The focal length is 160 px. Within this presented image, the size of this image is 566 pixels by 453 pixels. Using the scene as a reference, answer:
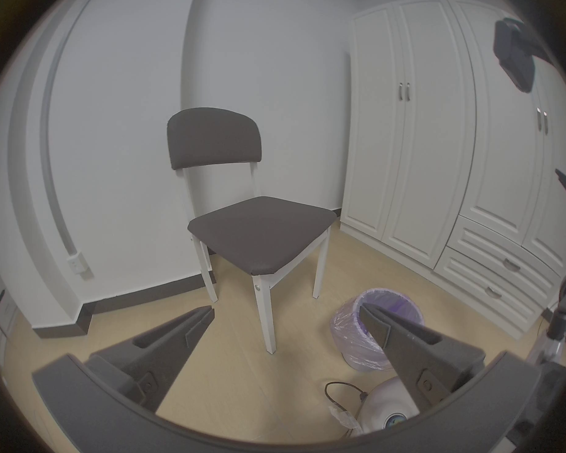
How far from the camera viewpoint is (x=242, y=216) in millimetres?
493

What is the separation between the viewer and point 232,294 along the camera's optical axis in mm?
729

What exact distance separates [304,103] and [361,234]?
1.050 metres

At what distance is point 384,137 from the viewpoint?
0.797 metres

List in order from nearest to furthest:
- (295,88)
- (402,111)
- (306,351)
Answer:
(306,351)
(402,111)
(295,88)

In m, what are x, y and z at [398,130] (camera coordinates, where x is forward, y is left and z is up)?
(0.710, -0.665, 0.560)

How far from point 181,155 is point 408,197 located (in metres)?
1.107

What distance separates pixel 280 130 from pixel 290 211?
714 millimetres

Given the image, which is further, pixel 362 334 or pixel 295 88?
pixel 295 88

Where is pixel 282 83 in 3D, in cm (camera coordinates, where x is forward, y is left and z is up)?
(81.7, 0.3, 92.2)

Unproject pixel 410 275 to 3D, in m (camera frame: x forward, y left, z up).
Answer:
(0.809, -0.802, -0.300)

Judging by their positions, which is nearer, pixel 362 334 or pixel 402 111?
pixel 362 334

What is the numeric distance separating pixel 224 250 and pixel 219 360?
17.93 inches

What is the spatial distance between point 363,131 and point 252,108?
0.727 metres

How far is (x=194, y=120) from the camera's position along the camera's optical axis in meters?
0.411

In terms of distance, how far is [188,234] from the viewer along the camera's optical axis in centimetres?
64.8

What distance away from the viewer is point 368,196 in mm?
1023

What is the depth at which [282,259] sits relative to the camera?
1.013ft

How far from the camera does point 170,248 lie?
0.626 meters

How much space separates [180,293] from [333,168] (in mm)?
1440

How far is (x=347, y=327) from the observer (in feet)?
1.171

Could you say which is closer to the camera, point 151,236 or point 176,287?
point 151,236

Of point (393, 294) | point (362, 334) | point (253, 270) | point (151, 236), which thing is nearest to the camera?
point (253, 270)
